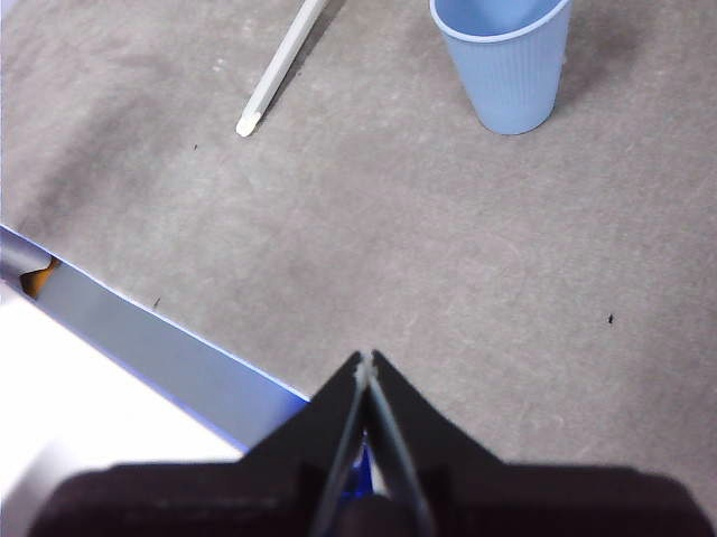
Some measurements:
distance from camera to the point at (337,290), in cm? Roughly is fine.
roughly 38cm
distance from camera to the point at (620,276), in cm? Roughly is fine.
roughly 32cm
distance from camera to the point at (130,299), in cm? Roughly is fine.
roughly 44cm
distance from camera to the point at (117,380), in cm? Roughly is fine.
roughly 42cm
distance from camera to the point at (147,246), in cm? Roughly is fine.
roughly 46cm
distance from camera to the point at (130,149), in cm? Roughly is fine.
roughly 52cm
